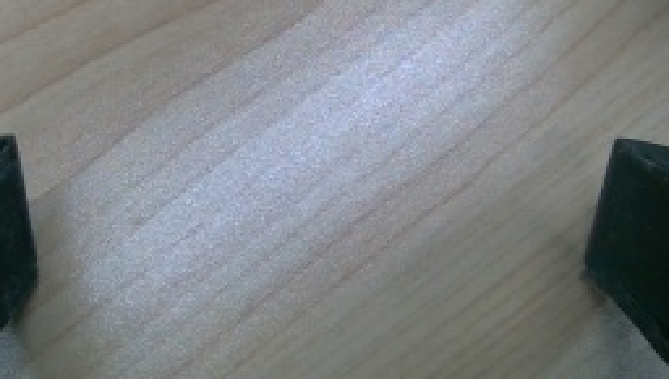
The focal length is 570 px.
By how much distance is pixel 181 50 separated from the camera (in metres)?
0.106

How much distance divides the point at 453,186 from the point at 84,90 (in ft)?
0.231

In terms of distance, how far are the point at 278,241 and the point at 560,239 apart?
4.9 centimetres

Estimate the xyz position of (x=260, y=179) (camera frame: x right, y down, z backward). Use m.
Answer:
(-0.014, -0.002, -0.101)

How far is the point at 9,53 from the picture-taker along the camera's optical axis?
10.2 centimetres

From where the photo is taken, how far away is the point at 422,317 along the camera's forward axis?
0.097 m

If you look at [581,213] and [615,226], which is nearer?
[615,226]

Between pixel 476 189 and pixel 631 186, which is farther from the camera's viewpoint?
pixel 476 189

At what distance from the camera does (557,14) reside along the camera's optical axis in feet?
0.390

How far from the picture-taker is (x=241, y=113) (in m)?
0.104

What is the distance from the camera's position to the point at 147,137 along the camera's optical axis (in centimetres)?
10.0

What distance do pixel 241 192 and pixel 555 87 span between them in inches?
2.50

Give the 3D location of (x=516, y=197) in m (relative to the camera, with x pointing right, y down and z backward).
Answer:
(0.032, 0.001, -0.105)

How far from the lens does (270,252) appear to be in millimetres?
97

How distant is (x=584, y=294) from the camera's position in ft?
0.332

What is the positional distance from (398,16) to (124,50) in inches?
2.15

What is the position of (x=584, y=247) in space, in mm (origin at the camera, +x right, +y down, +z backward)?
(43, 10, -104)

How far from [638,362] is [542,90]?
5.0 cm

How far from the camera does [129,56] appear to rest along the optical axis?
0.105 meters

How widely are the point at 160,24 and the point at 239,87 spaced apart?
21 millimetres
